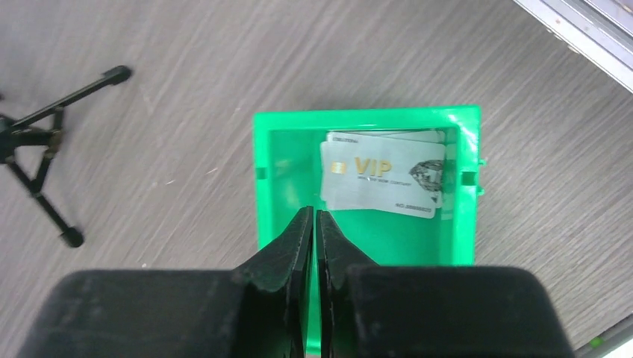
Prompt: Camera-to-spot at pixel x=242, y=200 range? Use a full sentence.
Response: The estimated depth of the spot at pixel x=242, y=200 from the camera is 284 millimetres.

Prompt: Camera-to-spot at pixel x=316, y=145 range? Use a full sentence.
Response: The distance from the camera to the spot at pixel x=316, y=145 is 253 millimetres.

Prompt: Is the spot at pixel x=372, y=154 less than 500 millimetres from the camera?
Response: yes

